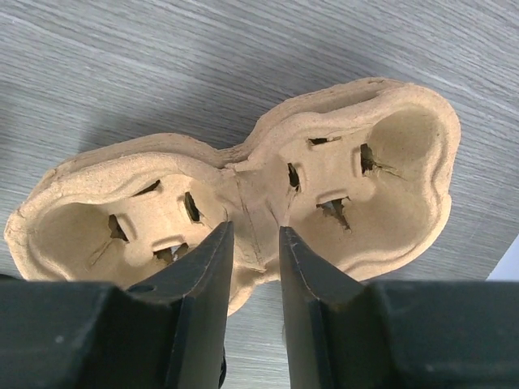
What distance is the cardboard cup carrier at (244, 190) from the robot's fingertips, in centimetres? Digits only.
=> 2
